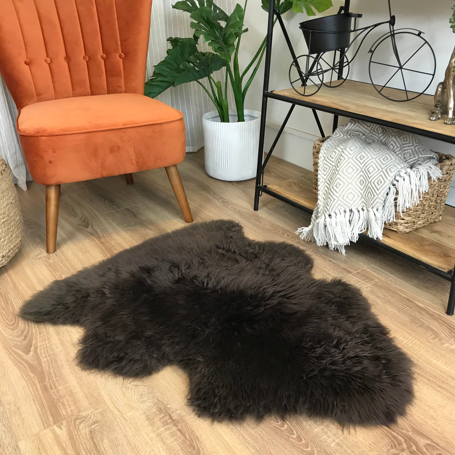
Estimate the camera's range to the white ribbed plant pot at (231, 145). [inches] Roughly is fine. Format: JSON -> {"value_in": 98}
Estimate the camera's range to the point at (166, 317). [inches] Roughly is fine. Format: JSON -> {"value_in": 69}
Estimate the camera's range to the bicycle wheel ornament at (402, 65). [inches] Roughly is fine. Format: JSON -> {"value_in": 81}
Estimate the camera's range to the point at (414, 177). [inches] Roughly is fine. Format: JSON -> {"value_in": 72}
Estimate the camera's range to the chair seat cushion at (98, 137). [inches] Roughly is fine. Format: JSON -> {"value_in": 78}
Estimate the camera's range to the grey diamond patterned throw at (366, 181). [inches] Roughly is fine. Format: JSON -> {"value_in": 75}
